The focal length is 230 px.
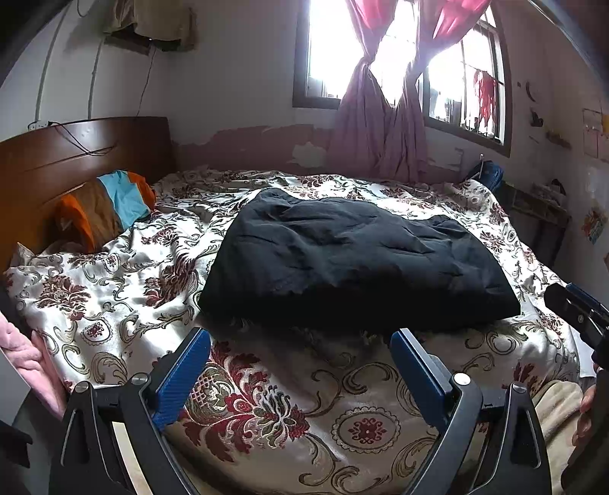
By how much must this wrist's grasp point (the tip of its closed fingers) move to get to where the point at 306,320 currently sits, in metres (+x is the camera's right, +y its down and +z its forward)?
(0.008, 0.036, 0.164)

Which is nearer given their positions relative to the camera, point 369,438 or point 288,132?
point 369,438

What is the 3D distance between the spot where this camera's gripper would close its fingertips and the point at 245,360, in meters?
0.17

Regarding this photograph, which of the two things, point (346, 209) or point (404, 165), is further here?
point (404, 165)

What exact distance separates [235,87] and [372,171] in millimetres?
1062

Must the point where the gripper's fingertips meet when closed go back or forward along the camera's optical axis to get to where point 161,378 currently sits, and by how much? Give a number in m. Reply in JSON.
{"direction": "back", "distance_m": 0.061}

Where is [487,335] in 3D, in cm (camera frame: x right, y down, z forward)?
(29.5, 11.2, 27.1)

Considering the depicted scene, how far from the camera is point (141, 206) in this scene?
0.81 metres

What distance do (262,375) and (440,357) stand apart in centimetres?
24.4

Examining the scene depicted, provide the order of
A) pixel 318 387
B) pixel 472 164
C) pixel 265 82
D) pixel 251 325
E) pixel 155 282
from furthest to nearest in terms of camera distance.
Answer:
pixel 472 164 > pixel 265 82 > pixel 155 282 > pixel 251 325 > pixel 318 387

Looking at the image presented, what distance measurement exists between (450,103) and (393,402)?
1.88 meters

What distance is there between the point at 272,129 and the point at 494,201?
142.8 centimetres

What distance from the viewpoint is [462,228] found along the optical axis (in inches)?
16.48

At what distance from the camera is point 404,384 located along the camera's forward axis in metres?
0.26

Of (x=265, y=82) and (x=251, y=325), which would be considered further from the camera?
(x=265, y=82)

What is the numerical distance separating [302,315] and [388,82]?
162.3 cm

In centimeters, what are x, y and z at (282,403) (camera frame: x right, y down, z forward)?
(-2.0, 15.9, 23.5)

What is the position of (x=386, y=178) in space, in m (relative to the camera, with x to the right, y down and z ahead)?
(0.547, -0.555, 1.363)

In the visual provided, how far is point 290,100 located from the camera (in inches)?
47.93

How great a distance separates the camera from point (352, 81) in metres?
1.11

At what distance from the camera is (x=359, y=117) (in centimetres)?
119.7

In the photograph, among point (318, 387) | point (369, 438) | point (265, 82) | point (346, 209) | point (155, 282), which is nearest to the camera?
point (369, 438)

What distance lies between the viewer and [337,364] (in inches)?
11.74

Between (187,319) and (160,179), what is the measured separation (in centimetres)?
132.1

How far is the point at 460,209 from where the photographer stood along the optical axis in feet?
3.67

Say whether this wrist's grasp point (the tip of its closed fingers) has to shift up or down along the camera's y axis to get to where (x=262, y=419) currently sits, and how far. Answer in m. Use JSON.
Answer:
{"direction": "down", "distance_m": 0.130}

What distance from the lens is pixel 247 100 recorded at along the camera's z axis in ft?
3.98
